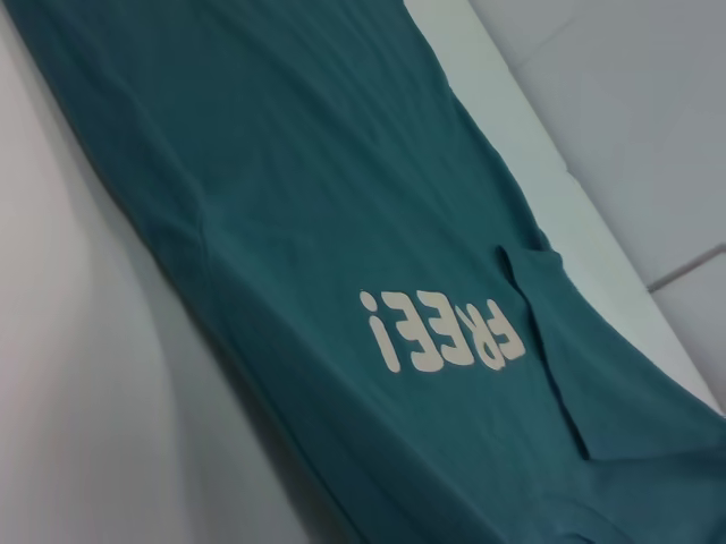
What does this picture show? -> A dark teal piece of clothing with pale lettering that reads "FREE!" lies on a white surface, with pale tile-like panels to one side.
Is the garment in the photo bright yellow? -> No, it is dark teal.
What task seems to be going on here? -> It may be handling or folding a garment, but the photo alone doesn't make that certain.
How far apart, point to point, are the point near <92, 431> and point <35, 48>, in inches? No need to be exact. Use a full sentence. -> The Euclidean distance from the point near <92, 431> to point <35, 48> measures 7 in.
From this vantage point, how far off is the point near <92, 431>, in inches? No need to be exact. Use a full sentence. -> The camera is separated from the point near <92, 431> by 9 in.
